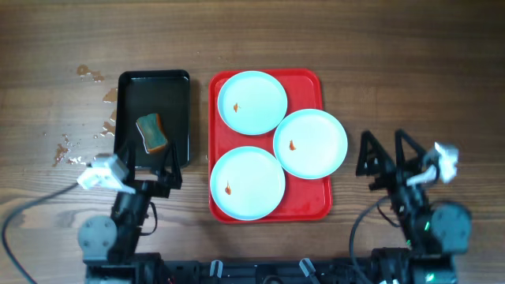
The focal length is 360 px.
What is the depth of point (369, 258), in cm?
71.6
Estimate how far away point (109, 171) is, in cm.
63.8
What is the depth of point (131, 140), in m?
0.689
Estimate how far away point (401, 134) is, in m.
0.679
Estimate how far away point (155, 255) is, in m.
0.700
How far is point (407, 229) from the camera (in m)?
0.593
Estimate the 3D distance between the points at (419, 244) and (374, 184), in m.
0.115
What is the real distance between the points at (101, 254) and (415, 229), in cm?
47.2
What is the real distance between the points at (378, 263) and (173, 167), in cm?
43.5
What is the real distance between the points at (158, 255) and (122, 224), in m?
0.191
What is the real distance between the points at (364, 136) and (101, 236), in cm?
45.1
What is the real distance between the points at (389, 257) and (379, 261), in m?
0.020
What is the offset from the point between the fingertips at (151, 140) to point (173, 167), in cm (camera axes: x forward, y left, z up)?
-2.8, -4.9, -4.9
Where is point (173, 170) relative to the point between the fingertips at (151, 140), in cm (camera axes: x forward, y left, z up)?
-2.8, -4.7, -5.5
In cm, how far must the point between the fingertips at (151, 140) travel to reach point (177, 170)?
8.1
